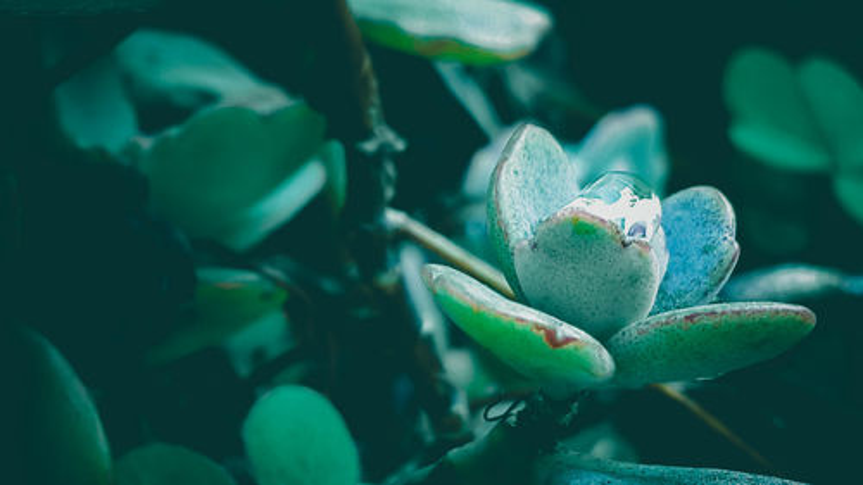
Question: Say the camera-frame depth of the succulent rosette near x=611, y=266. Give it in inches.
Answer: 5.1in.

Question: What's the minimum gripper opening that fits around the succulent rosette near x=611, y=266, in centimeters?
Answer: 4.0cm.

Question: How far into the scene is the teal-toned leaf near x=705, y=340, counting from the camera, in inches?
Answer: 4.9in.

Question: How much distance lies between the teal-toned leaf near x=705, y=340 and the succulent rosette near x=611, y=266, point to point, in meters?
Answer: 0.014m.

